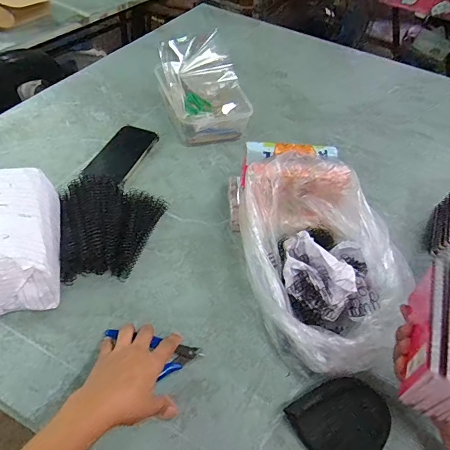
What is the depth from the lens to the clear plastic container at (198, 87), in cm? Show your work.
Opposite edges: (184, 35), (222, 141)
Real size across the view ≈ 24.0 cm
Size in the image = √((222 − 184)² + (141 − 35)²) = 113 px
Focal length ≈ 370 px
Distance = focal length × real size / size in the image = 370 × 24.0 / 113 = 78.6 cm
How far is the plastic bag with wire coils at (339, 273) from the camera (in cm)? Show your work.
Opposite edges: (329, 159), (329, 376)
Real size across the view ≈ 30.5 cm
Size in the image = 376 − 159 = 217 px
Distance = focal length × real size / size in the image = 370 × 30.5 / 217 = 52.0 cm
